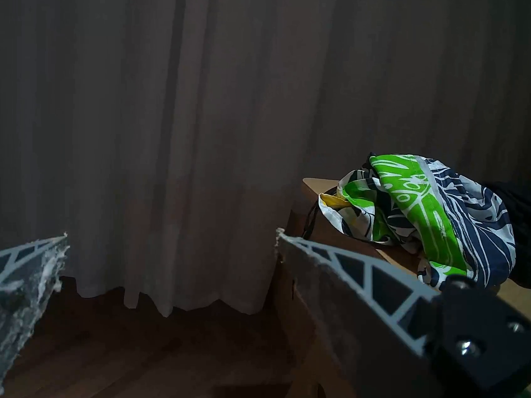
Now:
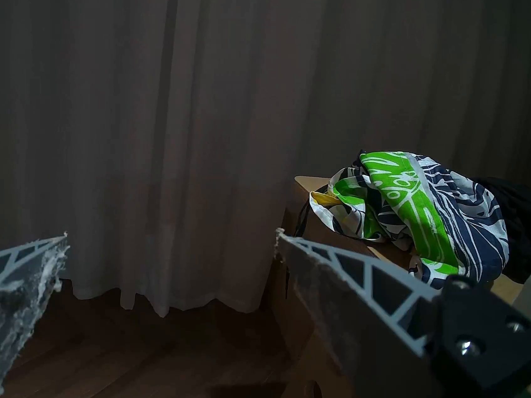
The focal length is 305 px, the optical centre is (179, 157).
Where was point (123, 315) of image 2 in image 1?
[127, 314]
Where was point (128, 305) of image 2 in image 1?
[132, 304]
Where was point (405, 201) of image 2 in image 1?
[415, 204]
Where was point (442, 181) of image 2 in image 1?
[451, 184]
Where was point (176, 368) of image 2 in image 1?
[179, 368]
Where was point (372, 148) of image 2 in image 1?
[381, 151]
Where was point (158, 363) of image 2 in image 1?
[160, 362]
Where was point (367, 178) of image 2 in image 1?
[376, 181]
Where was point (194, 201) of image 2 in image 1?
[199, 201]
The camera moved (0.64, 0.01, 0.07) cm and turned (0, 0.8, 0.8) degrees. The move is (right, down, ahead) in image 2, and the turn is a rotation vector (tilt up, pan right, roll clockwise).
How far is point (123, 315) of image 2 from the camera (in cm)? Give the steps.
Same point in image 1: (127, 314)
Lens distortion: too large to triangulate
Depth by eye ≈ 110.7 cm
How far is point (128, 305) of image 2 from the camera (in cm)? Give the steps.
Same point in image 1: (132, 304)
Lens distortion: small
With the camera's turn undone = (132, 304) rotated by (0, -0.8, -0.8) degrees = (130, 305)
Disparity in x = 130 − 128 = 2 px, too small to triangulate
Depth by eye ≈ 114.5 cm
